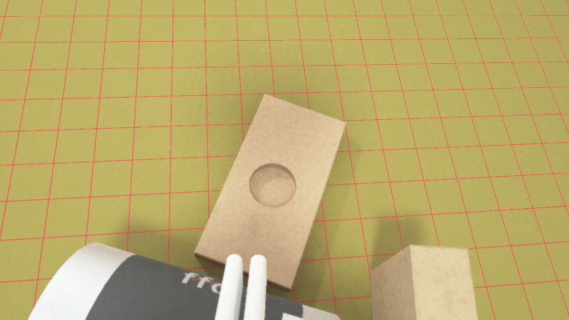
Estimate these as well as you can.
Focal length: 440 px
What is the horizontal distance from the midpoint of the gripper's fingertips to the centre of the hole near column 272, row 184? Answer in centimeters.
5.0cm
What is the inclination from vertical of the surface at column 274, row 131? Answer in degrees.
90 degrees
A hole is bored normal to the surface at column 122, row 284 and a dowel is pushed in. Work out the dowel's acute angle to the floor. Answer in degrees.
56 degrees
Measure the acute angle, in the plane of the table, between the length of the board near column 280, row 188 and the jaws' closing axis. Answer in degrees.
71 degrees
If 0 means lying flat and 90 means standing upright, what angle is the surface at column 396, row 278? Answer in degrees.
90 degrees
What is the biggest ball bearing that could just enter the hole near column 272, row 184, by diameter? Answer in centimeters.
2.2cm
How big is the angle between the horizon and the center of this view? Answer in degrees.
65 degrees
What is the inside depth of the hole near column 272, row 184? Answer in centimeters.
0.5cm
